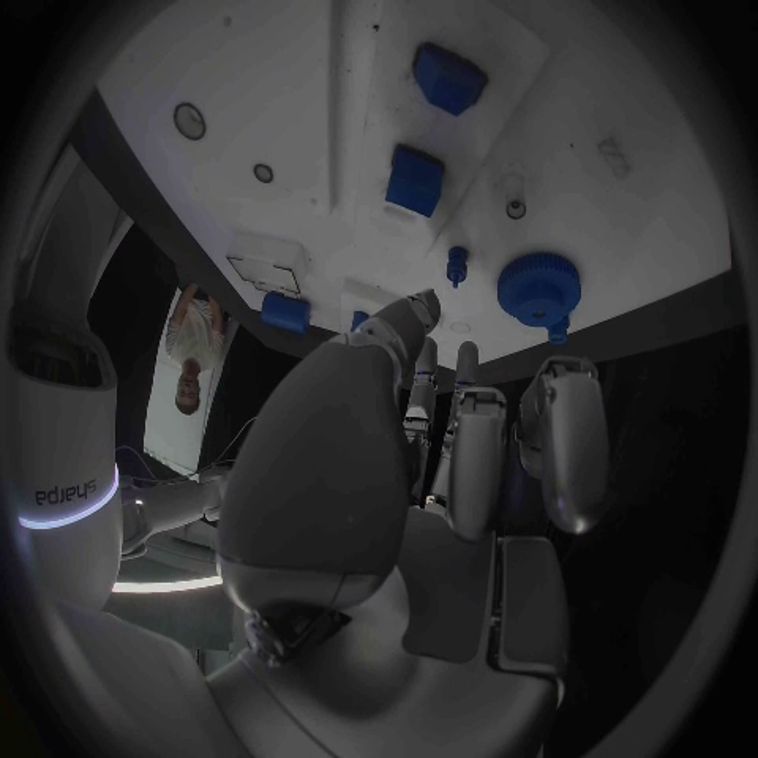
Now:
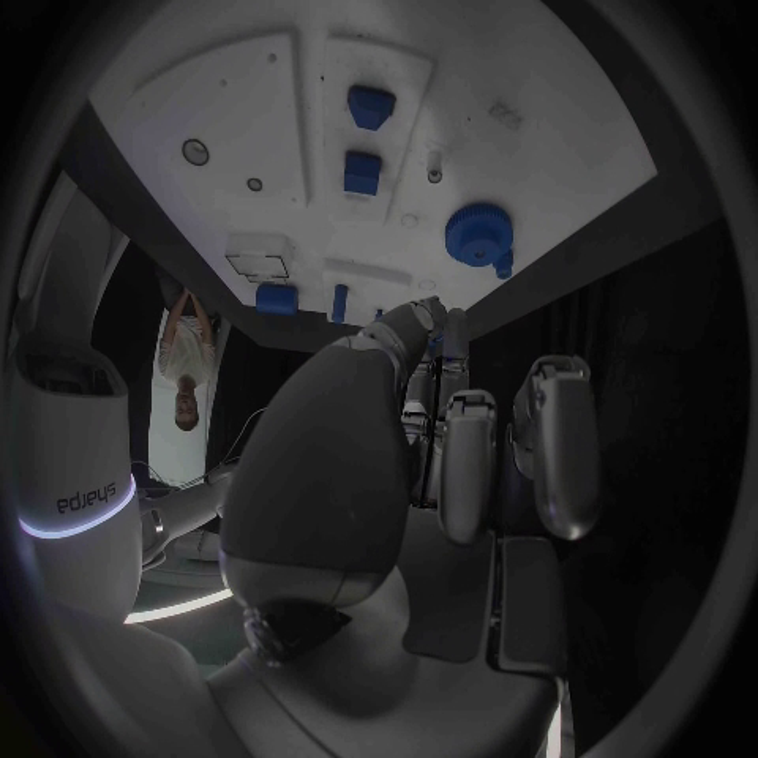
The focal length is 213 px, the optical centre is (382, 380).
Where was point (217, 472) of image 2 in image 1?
[207, 473]
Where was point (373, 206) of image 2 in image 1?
[418, 228]
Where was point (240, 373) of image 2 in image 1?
[246, 366]
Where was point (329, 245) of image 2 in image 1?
[353, 265]
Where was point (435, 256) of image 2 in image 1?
[480, 302]
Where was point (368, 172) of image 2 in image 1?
[427, 181]
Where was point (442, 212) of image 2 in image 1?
[504, 254]
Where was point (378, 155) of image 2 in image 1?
[441, 160]
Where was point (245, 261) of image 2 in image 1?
[250, 266]
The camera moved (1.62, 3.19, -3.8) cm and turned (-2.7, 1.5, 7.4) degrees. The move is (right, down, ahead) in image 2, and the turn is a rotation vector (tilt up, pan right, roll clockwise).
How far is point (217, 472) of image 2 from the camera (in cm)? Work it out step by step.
In image 1: (207, 473)
Lens distortion: too large to triangulate
Estimated depth: about 47.5 cm
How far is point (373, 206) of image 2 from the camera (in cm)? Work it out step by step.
In image 1: (418, 228)
Lens distortion: too large to triangulate
Estimated depth: about 14.6 cm
